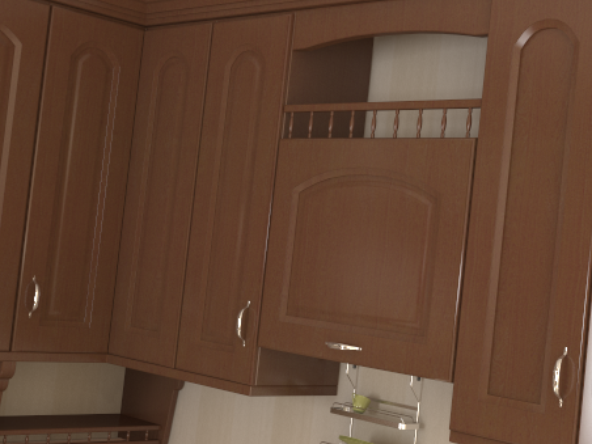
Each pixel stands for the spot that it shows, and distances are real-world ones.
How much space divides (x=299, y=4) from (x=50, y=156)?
796 millimetres

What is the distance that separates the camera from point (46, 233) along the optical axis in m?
3.10

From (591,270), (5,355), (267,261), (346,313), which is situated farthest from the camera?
(5,355)

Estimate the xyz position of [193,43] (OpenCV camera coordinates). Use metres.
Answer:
(-0.27, -0.48, 3.12)

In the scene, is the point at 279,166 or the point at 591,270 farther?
the point at 279,166

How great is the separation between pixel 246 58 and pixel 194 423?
113 cm

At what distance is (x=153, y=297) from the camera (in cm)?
313

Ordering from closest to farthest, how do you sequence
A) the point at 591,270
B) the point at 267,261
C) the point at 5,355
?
1. the point at 591,270
2. the point at 267,261
3. the point at 5,355

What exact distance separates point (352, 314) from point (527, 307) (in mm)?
465

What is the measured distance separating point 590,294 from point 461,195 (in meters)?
0.37

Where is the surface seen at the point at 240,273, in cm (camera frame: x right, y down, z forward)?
(-14, 13, 290)

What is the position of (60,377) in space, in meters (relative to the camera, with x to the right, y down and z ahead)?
(-0.70, 0.47, 3.51)

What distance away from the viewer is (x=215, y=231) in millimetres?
2985

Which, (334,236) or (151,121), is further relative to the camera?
(151,121)

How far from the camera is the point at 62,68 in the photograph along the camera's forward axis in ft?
10.2

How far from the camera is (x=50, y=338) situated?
312cm

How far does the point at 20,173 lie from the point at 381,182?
39.8 inches

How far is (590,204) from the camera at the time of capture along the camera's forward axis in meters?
2.18

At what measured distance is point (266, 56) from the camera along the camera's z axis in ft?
9.50

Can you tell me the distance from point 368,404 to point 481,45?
93cm

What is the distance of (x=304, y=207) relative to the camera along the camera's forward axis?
2.75 meters

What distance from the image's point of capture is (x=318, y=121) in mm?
2929

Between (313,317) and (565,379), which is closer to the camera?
(565,379)
